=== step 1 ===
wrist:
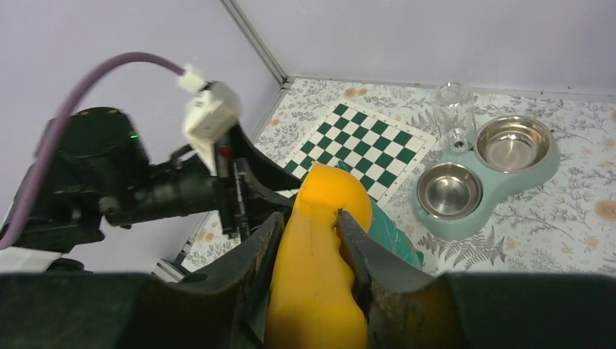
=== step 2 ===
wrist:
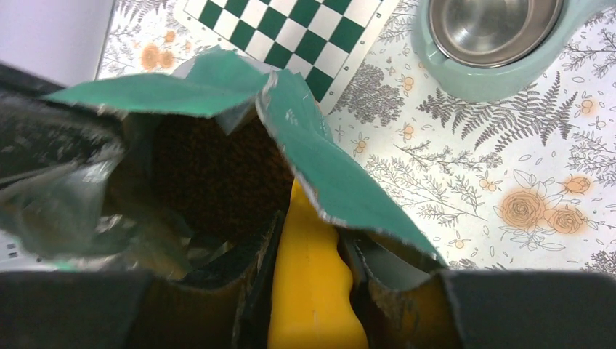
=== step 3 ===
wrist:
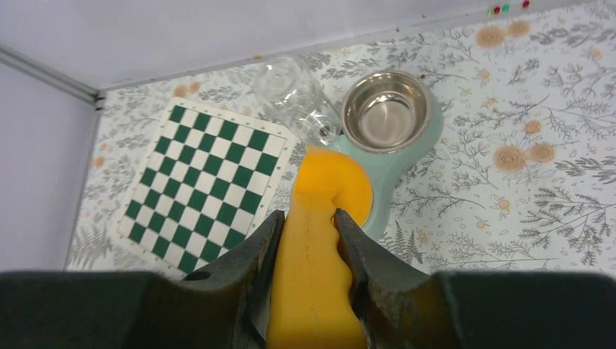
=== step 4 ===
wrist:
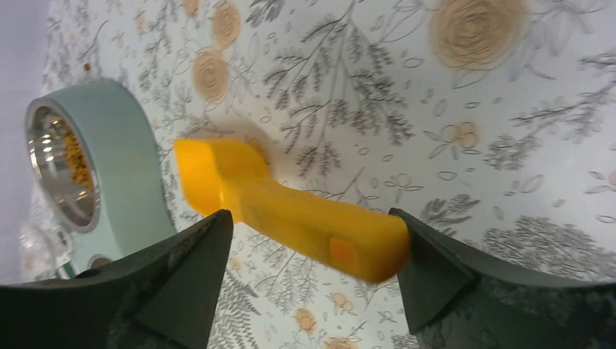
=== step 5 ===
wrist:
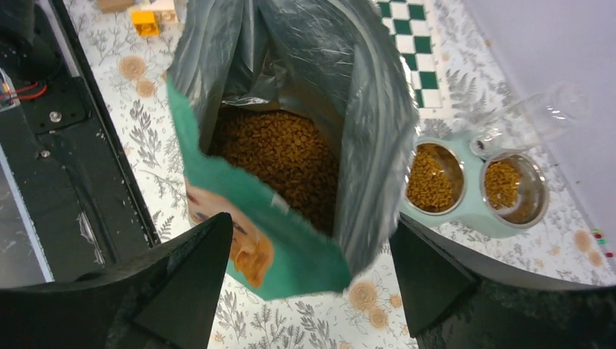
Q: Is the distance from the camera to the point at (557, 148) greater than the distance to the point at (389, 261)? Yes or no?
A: Yes
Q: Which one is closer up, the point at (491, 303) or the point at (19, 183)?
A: point at (491, 303)
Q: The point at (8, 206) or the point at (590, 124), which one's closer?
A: point at (8, 206)
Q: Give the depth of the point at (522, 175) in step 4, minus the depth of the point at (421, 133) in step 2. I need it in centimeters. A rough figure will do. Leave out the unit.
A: -23
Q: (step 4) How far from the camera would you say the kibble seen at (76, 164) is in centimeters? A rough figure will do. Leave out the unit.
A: 34
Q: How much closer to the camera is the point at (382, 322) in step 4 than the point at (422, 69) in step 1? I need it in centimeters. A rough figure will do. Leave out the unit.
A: 59
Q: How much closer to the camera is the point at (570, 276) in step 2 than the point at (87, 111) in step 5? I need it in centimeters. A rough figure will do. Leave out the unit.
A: 42
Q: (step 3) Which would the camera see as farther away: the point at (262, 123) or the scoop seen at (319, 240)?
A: point at (262, 123)
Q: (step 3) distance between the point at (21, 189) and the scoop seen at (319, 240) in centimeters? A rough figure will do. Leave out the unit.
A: 86
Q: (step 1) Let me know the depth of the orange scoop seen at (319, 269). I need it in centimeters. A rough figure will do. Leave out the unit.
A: 9
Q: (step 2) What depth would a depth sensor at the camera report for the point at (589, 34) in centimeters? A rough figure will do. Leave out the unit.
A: 32
